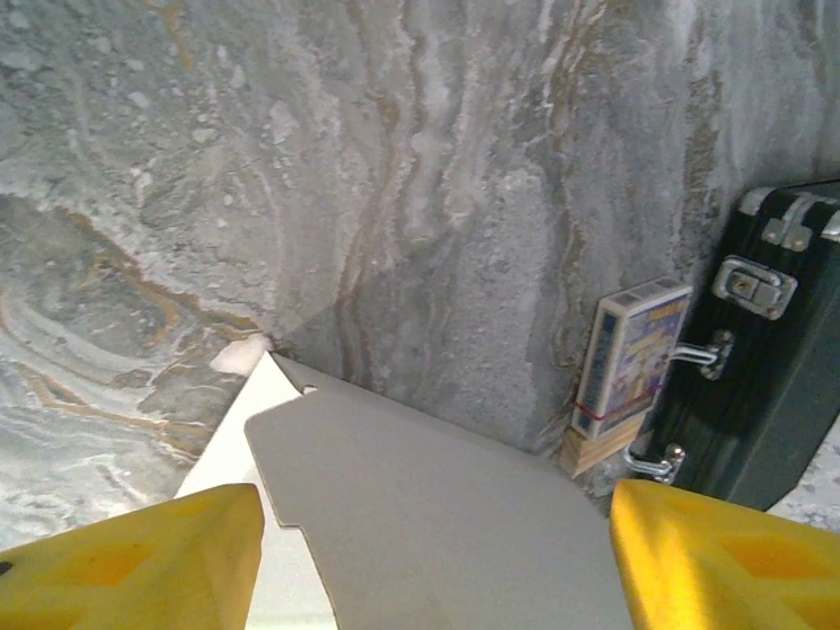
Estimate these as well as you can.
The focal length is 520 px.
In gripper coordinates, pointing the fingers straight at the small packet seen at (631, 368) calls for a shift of 11.2 cm to the right and 7.9 cm down.
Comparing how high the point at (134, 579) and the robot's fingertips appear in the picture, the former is lower.
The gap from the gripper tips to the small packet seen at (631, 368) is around 22.6 cm.
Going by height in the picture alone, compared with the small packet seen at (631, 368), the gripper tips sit lower.
